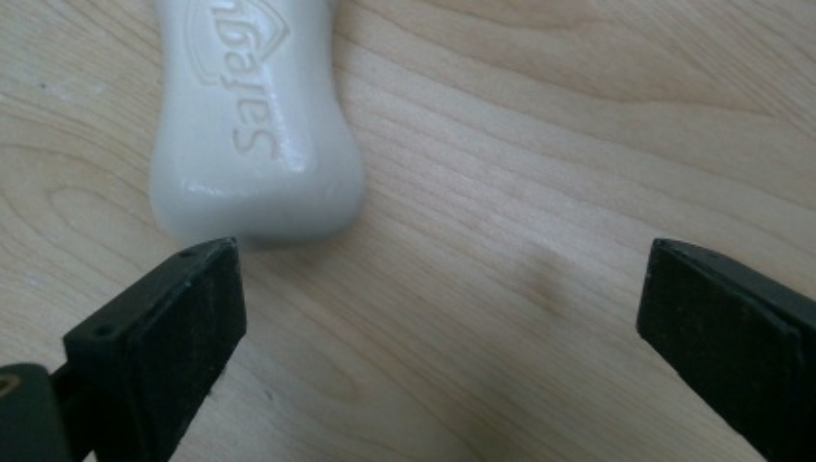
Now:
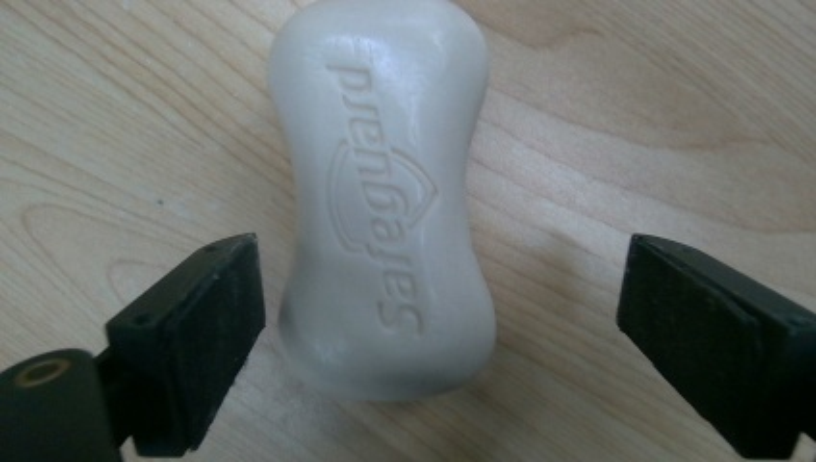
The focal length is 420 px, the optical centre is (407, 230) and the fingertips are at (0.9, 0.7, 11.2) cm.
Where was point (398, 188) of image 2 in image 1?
[249, 25]
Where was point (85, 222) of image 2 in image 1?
out of view
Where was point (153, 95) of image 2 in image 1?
out of view
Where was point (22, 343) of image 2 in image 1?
out of view
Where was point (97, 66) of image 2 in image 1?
out of view
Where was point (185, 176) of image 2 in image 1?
[70, 60]
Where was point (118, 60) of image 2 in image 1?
out of view
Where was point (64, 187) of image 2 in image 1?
out of view
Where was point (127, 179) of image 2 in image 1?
[9, 64]
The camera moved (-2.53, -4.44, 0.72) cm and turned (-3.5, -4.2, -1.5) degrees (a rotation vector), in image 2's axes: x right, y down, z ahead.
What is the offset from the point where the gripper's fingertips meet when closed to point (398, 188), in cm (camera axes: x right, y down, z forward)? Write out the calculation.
Match in image 1: (249, 25)
Lens distortion: small
With the camera's turn undone = (249, 25) rotated by (3.5, 4.2, 1.5) degrees = (285, -6)
Disparity in y = -6 - 188 = -194 px
Pixels from centre = -6 - 230 = -236 px
Depth = (focal length × move down - pixels from centre × move ahead) / disparity = (420 × (-4.44) - (-236) × 0.72) / (-194) = (-1864.8 - (-169.92)) / (-194) = -1694.88 / (-194) = 8.7 cm
Right of the camera = (x - centre x) × depth / focal length = (398 - 407) × 8.7 / 420 = -0.2 cm
Down from the camera = (y - centre y) × depth / focal length = (188 - 230) × 8.7 / 420 = -0.9 cm
Offset = (right, down, depth) - fingertips = (-0.2, -0.9, 8.7) - (0.9, 0.7, 11.2) = (-1.1, -1.6, -2.5) cm
Between the fingers? no
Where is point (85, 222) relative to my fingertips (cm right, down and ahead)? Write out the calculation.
Match in image 1: out of view, so can't triangulate
Estimated depth ≈ 12.0 cm
Right of the camera = (x - centre x) × depth / focal length = (85 - 407) × 12.0 / 420 = -9.2 cm
Down from the camera = (y - centre y) × depth / focal length = (222 - 230) × 12.0 / 420 = -0.2 cm
Offset = (right, down, depth) - fingertips = (-9.2, -0.2, 12.0) - (0.9, 0.7, 11.2) = (-10.1, -0.9, 0.8) cm
Between the fingers? no
